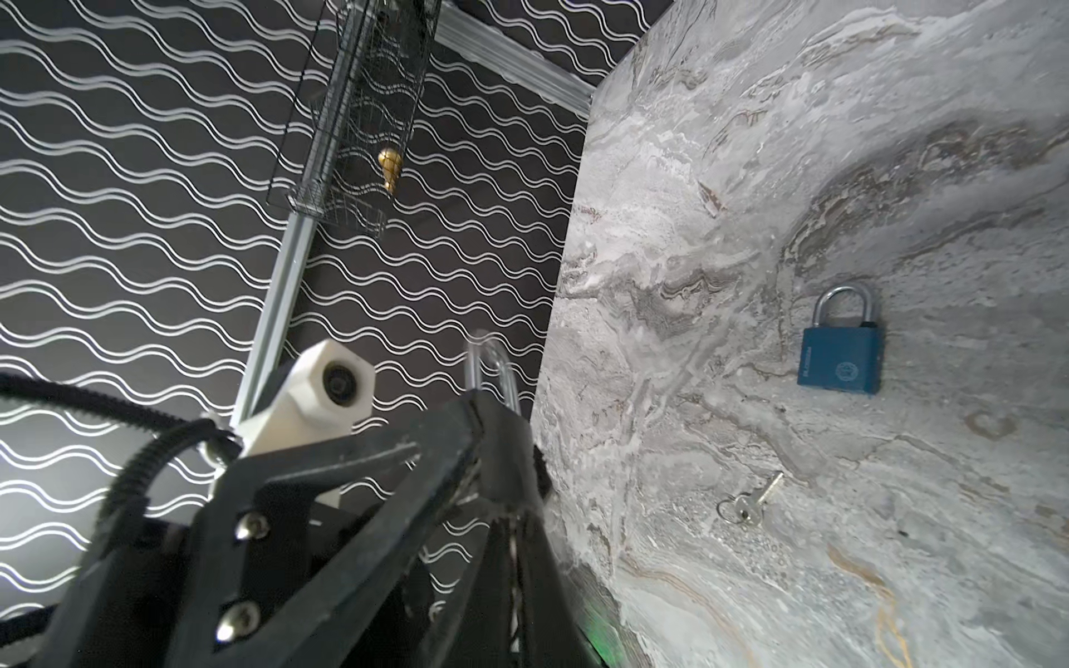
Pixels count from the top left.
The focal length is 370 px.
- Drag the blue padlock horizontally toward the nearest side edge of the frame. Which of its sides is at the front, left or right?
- Right.
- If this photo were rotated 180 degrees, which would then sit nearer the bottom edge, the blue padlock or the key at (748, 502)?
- The blue padlock.
